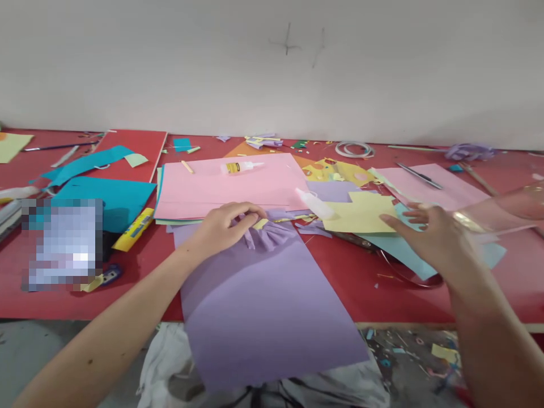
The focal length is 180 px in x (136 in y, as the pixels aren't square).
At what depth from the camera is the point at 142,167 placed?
1.191 ft

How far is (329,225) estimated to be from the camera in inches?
13.36

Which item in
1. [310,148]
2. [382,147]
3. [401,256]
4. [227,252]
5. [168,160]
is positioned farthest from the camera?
[382,147]

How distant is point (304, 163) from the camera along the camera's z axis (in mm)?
468

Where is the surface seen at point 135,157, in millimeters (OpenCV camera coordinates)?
(-324, -146, 373)

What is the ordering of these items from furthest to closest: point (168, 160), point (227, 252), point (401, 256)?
1. point (168, 160)
2. point (401, 256)
3. point (227, 252)

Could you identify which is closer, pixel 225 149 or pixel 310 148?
pixel 225 149

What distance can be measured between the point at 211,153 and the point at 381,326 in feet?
1.716

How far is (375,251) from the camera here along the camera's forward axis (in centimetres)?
32.4

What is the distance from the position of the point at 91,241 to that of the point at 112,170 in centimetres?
20.9

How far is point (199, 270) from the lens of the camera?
0.857ft

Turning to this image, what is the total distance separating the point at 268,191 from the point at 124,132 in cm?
45.3

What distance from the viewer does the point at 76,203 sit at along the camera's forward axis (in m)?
0.239

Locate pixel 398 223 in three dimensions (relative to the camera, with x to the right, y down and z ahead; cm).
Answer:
(19.8, 4.1, 32.3)

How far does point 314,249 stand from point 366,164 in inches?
14.06

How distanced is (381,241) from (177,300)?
0.343 m

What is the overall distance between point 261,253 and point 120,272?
0.703 feet

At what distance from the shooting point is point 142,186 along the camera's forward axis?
334mm

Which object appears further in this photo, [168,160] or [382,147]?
[382,147]

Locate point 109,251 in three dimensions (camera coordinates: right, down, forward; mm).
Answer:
(-259, 102, 247)

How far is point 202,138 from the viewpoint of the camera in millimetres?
485

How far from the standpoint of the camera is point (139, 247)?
0.856 feet

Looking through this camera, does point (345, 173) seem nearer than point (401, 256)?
No
